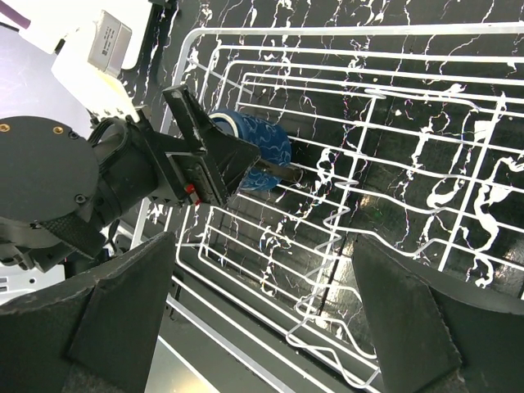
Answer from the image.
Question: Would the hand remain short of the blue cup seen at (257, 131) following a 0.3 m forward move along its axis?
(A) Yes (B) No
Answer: B

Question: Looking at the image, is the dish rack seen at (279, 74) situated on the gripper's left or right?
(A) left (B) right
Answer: B

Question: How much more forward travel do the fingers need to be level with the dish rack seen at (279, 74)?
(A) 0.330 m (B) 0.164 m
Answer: A

